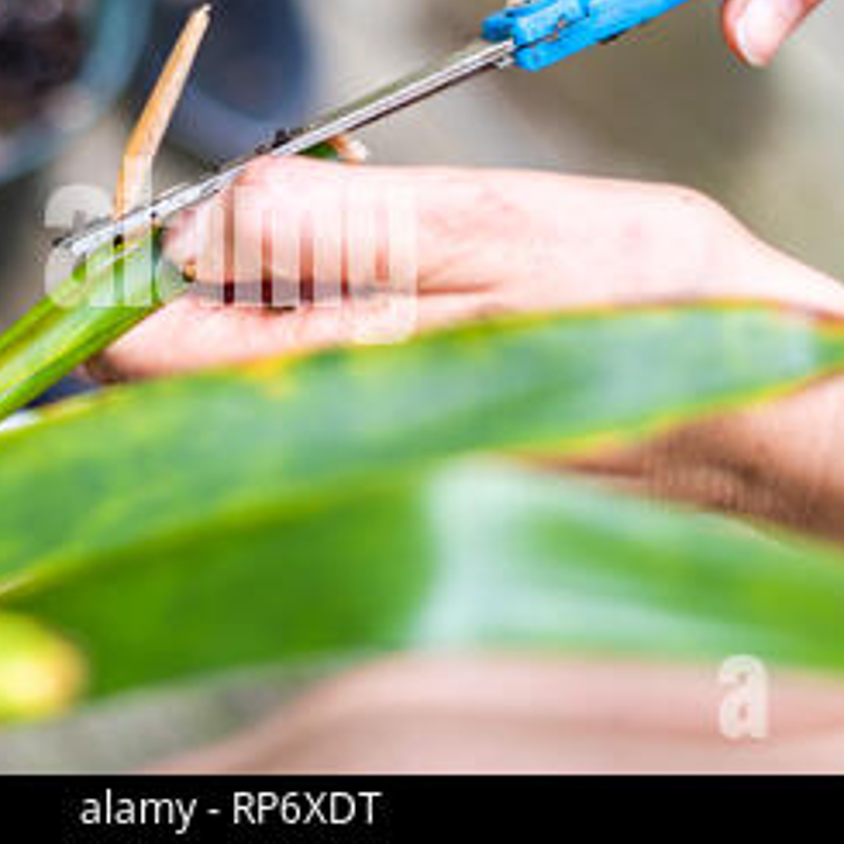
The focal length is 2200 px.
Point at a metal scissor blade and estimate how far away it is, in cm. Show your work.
Position in the image: (297, 142)
Edge pixels: (67, 249), (511, 43)
Span in pixels = √((511 − 67)² + (249 − 43)²) = 489 px
True span ≈ 10.0 cm
Distance from the camera = focal length × true span / span in pixels = 2200 × 10.0 / 489 = 45.0 cm
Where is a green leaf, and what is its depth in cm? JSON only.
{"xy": [239, 453], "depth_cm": 34.7}
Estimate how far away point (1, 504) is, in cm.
36.0
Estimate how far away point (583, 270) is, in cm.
44.8
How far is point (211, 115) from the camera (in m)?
0.712
